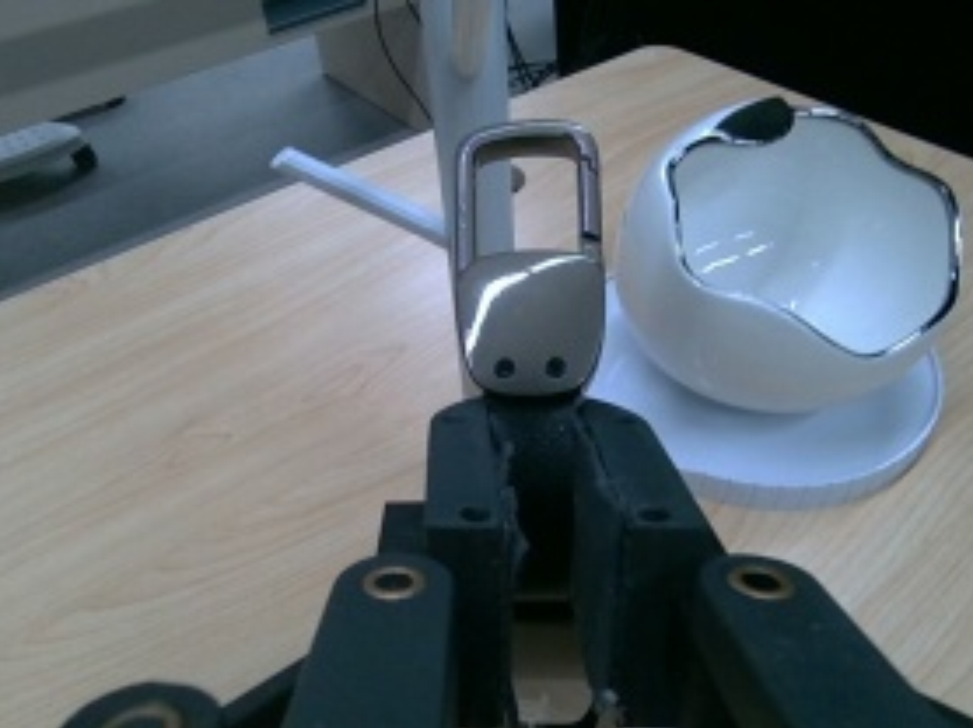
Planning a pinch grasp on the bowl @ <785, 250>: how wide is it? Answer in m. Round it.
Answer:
0.12
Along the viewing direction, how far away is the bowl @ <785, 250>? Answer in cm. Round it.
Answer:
36
